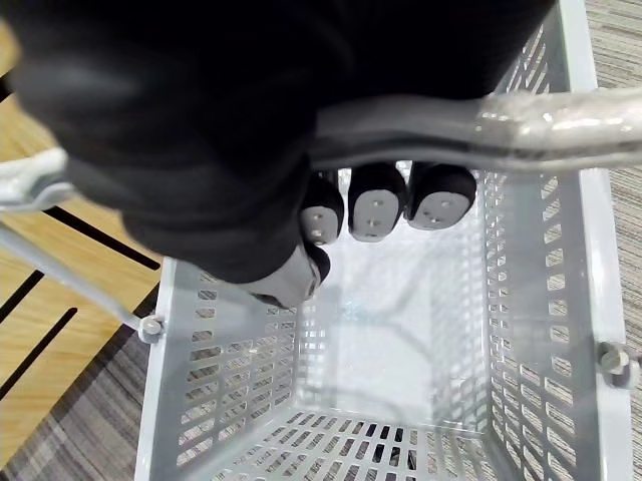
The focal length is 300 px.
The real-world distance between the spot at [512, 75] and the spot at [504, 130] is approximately 18.3 centimetres.
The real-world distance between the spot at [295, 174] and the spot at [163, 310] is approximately 17.1 centimetres.
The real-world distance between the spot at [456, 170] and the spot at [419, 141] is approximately 2.5 centimetres.
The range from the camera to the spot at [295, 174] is 6.5 centimetres.
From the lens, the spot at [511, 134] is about 6.2 centimetres away.
